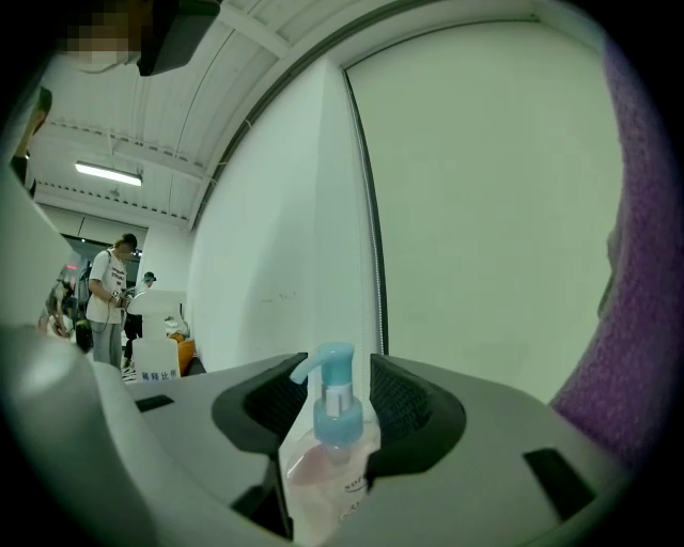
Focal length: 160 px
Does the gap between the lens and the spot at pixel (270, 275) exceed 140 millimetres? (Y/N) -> Y
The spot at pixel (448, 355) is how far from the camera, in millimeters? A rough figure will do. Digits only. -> 232
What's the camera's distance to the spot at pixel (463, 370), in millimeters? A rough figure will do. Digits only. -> 211
